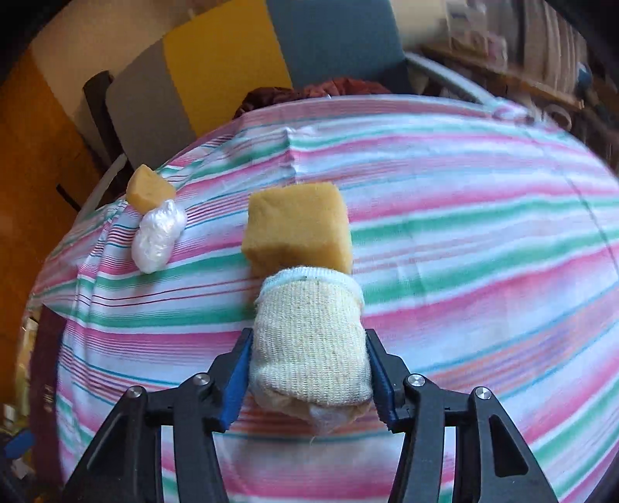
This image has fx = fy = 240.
**Tell me the distance between the yellow sponge block located at (298, 228) and the cream knitted rolled sock located at (310, 348).
Options: 10.6 cm | 6.8 cm**
6.8 cm

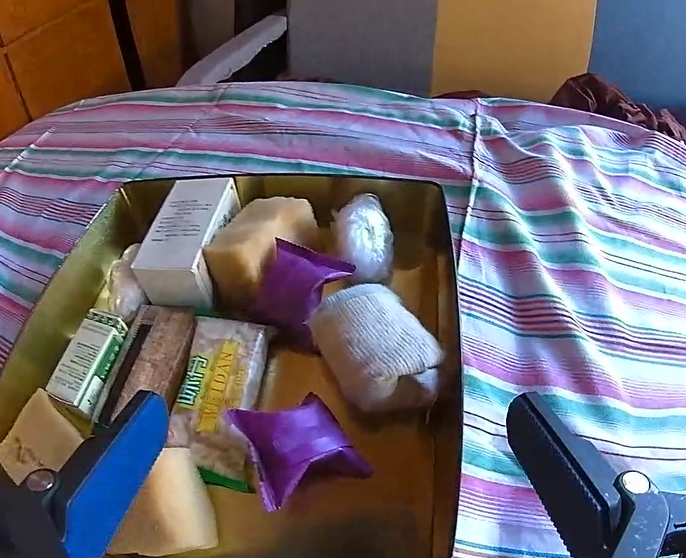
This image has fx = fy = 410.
**Tell me the distance between the rolled grey cloth located at (380, 341) and the striped cloth located at (638, 275).
Options: 41.1 cm | 25.9 cm | 10.3 cm | 16.3 cm**
25.9 cm

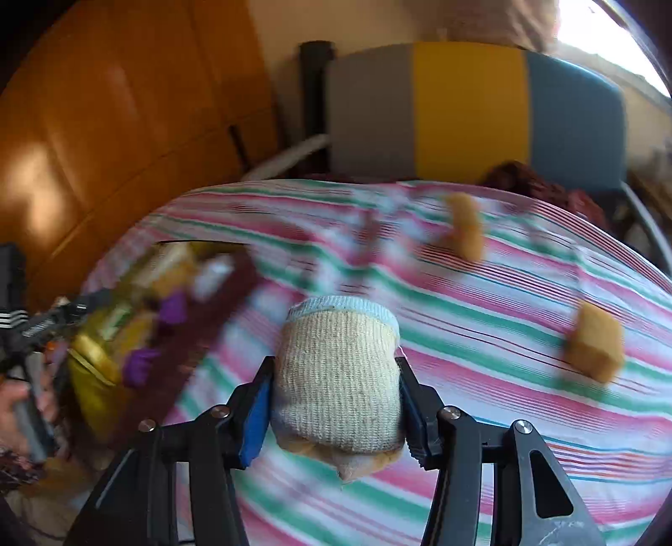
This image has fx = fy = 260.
**Tell me the distance between the rolled cream sock located at (340, 378) and the spot at (449, 413).
Options: 4.1 cm | 7.6 cm**
4.1 cm

